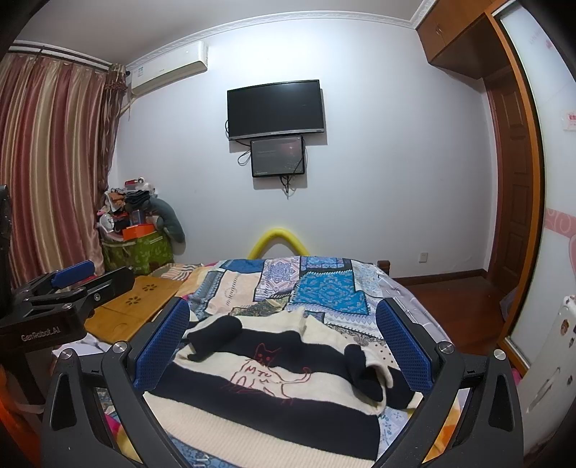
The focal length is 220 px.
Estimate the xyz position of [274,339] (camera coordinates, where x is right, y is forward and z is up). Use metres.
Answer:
(-0.016, 0.471, -0.229)

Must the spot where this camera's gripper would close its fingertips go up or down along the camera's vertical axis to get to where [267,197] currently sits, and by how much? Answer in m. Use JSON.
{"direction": "up", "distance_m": 0.356}

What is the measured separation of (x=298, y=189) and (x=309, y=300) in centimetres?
114.1

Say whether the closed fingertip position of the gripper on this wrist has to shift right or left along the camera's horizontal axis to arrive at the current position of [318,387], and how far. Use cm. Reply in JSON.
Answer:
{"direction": "right", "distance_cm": 6.3}

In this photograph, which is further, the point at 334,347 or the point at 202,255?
the point at 202,255

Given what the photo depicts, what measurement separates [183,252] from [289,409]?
1.92 meters

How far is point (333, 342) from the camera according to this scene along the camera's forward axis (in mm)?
467

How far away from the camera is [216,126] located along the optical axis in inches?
63.36

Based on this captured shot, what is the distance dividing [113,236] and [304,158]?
65.95 inches

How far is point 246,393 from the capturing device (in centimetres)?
27.8

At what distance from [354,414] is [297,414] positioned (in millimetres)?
89

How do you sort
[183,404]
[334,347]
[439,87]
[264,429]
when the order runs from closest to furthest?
1. [264,429]
2. [183,404]
3. [334,347]
4. [439,87]

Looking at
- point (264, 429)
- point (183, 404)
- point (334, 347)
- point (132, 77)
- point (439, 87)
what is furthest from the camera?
point (132, 77)

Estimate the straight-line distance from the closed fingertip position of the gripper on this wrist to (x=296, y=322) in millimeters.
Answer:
410

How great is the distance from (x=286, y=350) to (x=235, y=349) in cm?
11.4

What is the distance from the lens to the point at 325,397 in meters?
0.29

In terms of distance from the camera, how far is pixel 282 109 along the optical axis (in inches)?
57.08

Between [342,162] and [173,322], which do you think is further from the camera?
[342,162]

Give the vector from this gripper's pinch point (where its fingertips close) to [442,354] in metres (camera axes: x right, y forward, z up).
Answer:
(0.062, -0.067, -0.009)

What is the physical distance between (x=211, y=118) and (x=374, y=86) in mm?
1364

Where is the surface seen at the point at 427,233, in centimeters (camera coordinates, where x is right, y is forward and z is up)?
(124.9, 161.1, 5.0)

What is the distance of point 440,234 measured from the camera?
62.80 inches

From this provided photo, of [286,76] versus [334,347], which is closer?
[334,347]

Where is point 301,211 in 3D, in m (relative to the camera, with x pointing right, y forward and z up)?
(0.152, 1.707, 0.209)

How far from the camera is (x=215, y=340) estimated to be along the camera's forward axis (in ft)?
1.50

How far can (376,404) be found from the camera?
0.29 m

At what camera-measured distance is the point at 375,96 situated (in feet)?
4.54
